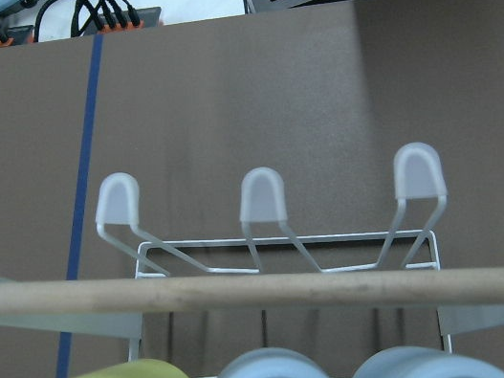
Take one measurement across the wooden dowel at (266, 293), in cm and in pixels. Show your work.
Real size ≈ 1.2 cm
Opposite edges: (266, 275), (267, 308)
Apparent size = sqrt((267 - 266)^2 + (308 - 275)^2) = 33 px
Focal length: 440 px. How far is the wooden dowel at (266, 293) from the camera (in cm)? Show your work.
Distance from the camera = focal length * real size / apparent size = 440 * 1.2 / 33 = 16.0 cm
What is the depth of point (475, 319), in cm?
24.2
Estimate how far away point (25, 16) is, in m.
0.599
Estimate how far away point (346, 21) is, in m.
0.404
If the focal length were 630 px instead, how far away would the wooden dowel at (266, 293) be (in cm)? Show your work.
Distance from the camera = focal length * real size / apparent size = 630 * 1.2 / 33 = 22.9 cm
